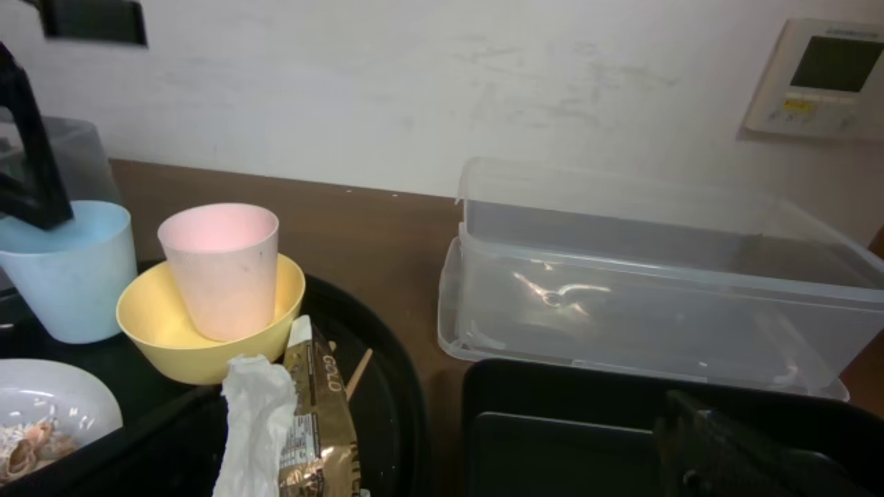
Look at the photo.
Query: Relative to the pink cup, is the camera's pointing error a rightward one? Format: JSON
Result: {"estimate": "yes"}
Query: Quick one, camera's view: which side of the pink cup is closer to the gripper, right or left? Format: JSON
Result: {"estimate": "right"}
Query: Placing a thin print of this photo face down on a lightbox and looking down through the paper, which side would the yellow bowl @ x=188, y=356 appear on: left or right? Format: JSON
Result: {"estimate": "right"}
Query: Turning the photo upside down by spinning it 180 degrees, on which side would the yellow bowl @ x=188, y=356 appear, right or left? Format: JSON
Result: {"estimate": "right"}
